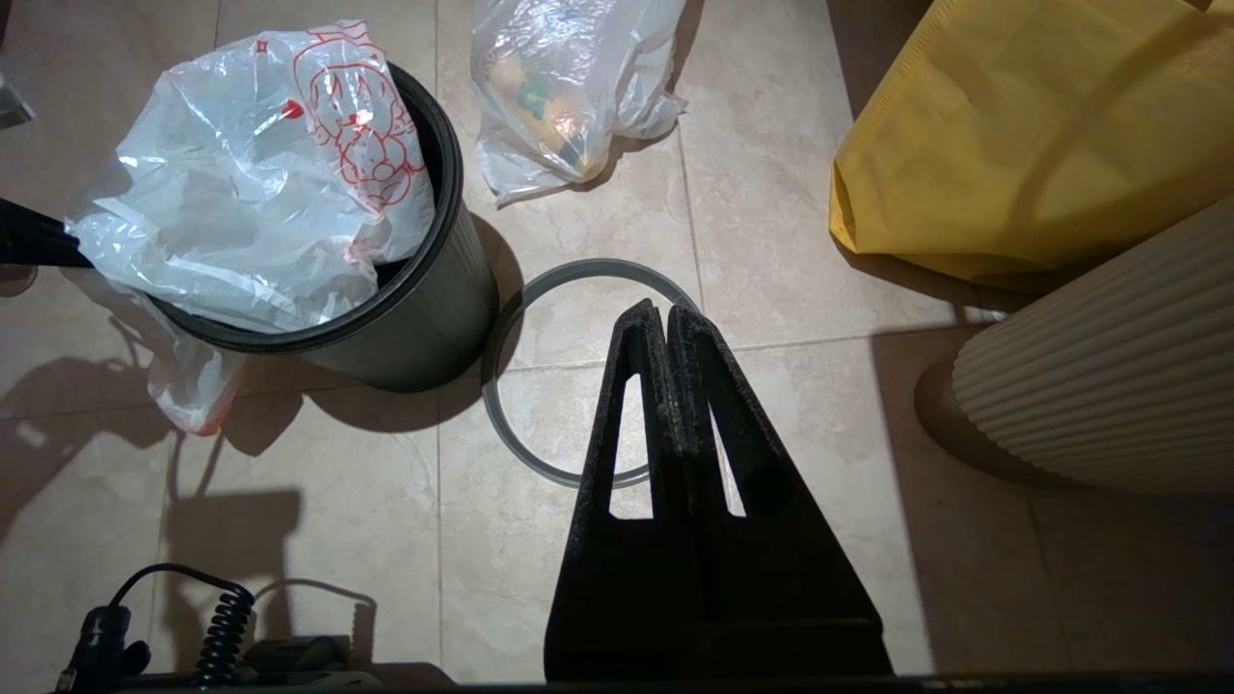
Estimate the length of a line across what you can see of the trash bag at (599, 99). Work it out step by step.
Real span ≈ 22.9 cm
Edges: (480, 102), (678, 98)
Span in pixels = √((678 − 480)² + (102 − 98)²) = 198 px
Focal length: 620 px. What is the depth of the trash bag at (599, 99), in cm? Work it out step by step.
Distance from the camera = focal length × real span / span in pixels = 620 × 22.9 / 198 = 71.7 cm
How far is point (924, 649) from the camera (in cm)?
58.8
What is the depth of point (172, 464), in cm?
67.9
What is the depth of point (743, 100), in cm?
75.4
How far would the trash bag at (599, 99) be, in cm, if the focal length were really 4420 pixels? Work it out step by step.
Distance from the camera = focal length × real span / span in pixels = 4420 × 22.9 / 198 = 511.2 cm
